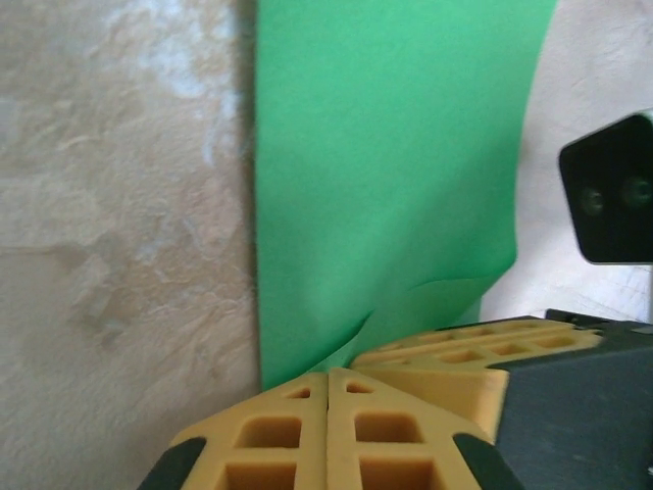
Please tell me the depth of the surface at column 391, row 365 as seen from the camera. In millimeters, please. That's 99mm.
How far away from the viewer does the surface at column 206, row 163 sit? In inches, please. It's about 2.5in away.
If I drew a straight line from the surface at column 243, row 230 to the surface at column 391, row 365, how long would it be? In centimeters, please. 5.3cm
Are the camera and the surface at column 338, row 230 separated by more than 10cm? No.
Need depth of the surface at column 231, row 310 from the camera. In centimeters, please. Looks like 7.6cm.
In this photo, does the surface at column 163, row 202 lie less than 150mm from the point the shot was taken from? Yes.
